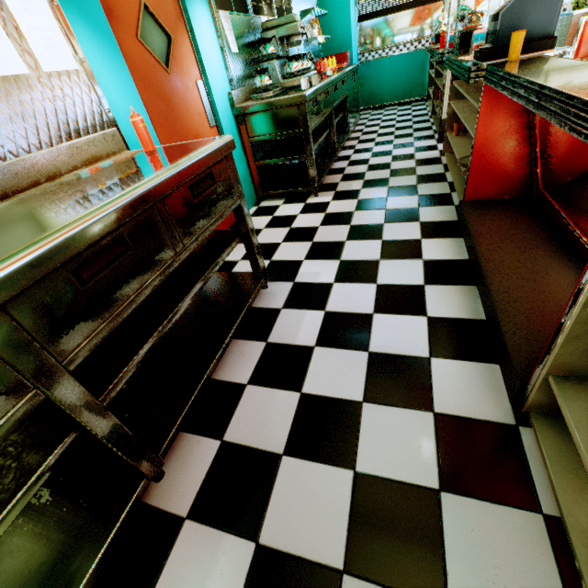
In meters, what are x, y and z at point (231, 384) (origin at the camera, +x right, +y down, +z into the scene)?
(-0.37, 0.54, 1.75)

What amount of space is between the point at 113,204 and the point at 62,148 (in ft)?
3.38

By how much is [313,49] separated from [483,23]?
3.90m

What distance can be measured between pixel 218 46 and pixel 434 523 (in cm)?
428

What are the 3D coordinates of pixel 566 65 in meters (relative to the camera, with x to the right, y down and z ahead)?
(1.38, -1.15, 1.49)

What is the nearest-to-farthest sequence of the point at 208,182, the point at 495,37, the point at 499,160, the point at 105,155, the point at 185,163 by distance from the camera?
the point at 185,163 < the point at 208,182 < the point at 105,155 < the point at 495,37 < the point at 499,160

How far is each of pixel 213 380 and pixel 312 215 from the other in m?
2.29

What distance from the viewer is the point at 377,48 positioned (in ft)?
24.2

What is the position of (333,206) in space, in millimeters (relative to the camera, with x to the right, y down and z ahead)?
(479, -1052, 3525)

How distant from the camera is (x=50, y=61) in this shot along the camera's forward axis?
163cm

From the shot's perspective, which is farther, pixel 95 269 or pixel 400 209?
pixel 400 209

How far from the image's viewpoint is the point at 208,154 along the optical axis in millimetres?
1580

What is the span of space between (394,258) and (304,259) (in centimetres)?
78

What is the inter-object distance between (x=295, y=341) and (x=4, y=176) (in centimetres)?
175

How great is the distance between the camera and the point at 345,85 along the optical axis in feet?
17.6

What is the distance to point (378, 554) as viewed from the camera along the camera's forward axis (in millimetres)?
1052

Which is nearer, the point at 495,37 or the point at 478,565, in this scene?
the point at 478,565

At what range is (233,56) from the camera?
11.1 ft

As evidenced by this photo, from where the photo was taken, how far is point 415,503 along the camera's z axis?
3.76 ft

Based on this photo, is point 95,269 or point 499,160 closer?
point 95,269

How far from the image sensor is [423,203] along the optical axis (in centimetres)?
314

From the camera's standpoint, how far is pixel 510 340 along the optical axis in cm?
146

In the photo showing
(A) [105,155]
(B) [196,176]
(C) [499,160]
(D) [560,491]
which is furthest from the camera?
(C) [499,160]
